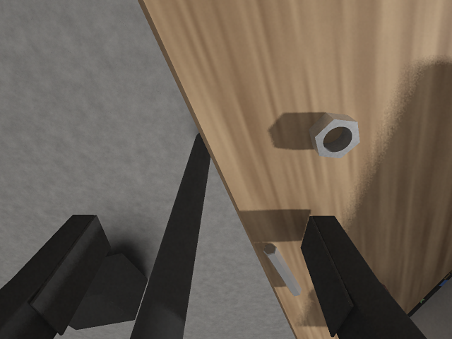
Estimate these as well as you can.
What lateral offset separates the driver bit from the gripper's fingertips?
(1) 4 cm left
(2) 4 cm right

(2)

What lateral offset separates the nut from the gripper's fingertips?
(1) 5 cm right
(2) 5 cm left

(1)

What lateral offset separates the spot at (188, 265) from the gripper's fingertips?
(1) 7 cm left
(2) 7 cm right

(1)

